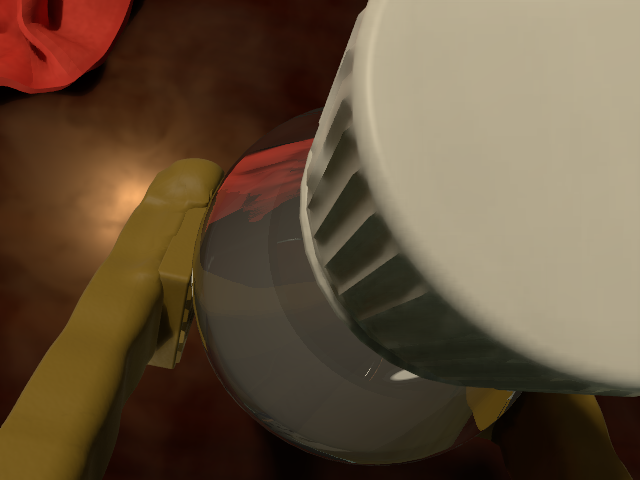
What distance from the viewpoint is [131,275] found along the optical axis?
0.094m

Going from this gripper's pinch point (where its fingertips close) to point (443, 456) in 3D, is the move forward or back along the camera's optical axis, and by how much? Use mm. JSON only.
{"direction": "forward", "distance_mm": 138}

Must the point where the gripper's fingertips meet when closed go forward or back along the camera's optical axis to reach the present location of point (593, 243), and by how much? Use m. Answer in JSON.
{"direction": "back", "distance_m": 0.104}

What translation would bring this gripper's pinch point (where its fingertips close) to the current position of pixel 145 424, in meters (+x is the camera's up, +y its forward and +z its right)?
(-0.079, 0.121, -0.083)

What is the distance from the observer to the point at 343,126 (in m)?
0.036

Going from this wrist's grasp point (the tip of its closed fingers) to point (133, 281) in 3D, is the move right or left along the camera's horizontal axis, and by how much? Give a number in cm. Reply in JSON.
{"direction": "left", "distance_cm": 3.5}

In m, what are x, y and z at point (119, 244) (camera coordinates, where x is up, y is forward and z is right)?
(-0.001, 0.102, -0.036)

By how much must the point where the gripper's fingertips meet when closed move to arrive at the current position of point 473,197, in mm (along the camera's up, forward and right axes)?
(6, -104, 3)

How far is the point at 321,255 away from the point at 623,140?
24 millimetres

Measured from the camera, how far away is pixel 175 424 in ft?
0.850

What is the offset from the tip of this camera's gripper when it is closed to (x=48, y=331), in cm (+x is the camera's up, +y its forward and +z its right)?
(-3.8, 12.4, -12.8)

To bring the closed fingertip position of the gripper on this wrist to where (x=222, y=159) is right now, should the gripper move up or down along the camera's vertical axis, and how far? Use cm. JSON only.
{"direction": "up", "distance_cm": 4.5}

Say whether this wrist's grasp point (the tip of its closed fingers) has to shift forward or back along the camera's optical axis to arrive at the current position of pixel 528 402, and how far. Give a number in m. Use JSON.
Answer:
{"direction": "back", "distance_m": 0.035}

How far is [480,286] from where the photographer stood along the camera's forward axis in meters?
0.030

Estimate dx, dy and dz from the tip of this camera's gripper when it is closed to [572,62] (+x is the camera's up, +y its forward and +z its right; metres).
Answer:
(0.014, -0.101, 0.010)

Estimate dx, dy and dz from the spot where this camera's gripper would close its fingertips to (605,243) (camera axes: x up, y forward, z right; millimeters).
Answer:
(4, -103, 11)

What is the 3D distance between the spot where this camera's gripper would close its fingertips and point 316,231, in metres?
0.088

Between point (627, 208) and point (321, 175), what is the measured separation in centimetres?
2.1

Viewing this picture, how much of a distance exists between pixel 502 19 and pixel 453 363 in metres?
0.022

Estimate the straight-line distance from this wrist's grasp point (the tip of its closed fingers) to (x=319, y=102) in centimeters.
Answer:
18.7
